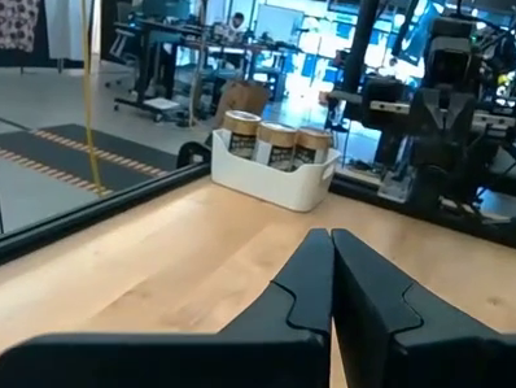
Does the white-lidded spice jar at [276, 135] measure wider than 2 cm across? Yes.
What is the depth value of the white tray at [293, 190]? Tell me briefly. The white tray at [293, 190] appears at a camera distance of 63.9 cm.
